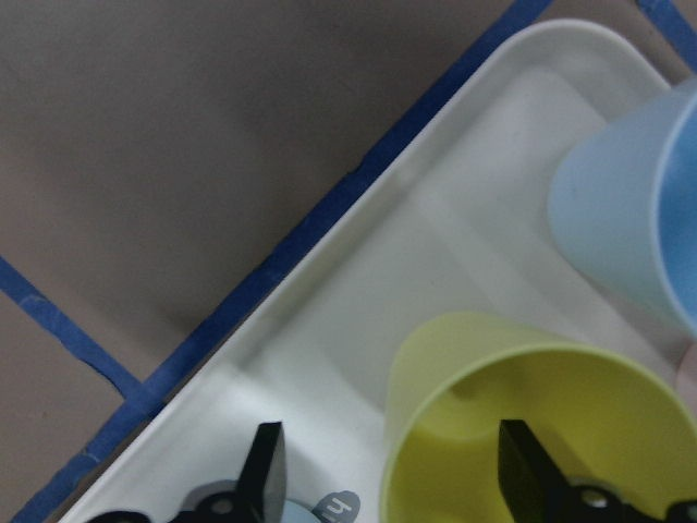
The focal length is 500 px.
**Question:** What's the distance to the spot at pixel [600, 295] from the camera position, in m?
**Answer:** 0.189

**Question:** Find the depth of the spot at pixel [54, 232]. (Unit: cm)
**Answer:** 18.8

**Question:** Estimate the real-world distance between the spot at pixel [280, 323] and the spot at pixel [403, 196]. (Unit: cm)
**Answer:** 6.6

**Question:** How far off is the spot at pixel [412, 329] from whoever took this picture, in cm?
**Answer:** 19.2

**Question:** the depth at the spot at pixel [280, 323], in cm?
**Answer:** 19.1

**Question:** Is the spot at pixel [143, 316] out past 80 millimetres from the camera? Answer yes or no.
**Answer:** yes

